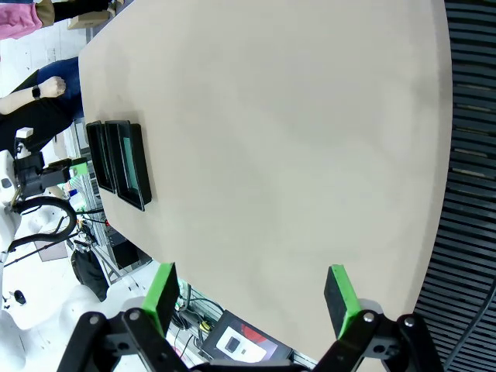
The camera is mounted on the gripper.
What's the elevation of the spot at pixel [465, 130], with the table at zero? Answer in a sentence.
The spot at pixel [465, 130] is 18 millimetres above the table.
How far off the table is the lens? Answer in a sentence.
The lens's height over the table is 240 millimetres.
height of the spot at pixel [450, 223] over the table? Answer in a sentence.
Relative to the table, the height of the spot at pixel [450, 223] is 22 millimetres.
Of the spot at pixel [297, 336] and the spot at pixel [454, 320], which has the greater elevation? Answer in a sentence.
Of the spot at pixel [297, 336] and the spot at pixel [454, 320], the spot at pixel [454, 320] is higher.
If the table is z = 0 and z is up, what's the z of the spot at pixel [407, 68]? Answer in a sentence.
Relative to the table, the height of the spot at pixel [407, 68] is 0 millimetres.
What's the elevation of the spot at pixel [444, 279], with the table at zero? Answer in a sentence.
The spot at pixel [444, 279] is 21 millimetres above the table.
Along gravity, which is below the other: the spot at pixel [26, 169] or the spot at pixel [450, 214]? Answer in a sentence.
The one that's lower is the spot at pixel [450, 214].
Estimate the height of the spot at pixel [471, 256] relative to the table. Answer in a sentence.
Relative to the table, the height of the spot at pixel [471, 256] is 22 millimetres.
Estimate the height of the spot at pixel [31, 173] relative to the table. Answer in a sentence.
The spot at pixel [31, 173] is 224 millimetres above the table.
